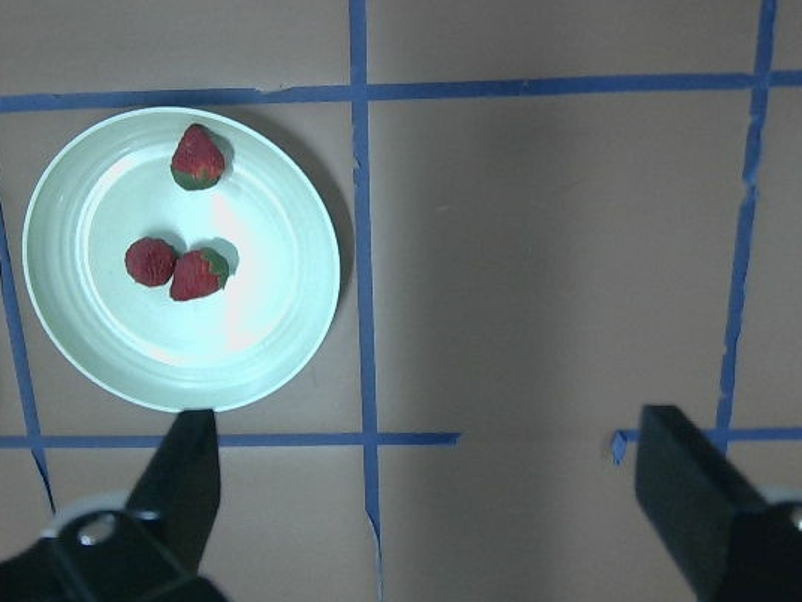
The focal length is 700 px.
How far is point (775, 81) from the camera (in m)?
0.41
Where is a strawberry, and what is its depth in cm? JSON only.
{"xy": [195, 162], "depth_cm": 40.5}
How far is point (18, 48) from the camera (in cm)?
42.4
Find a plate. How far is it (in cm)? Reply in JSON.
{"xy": [222, 349], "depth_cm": 46.1}
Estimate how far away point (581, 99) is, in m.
0.42
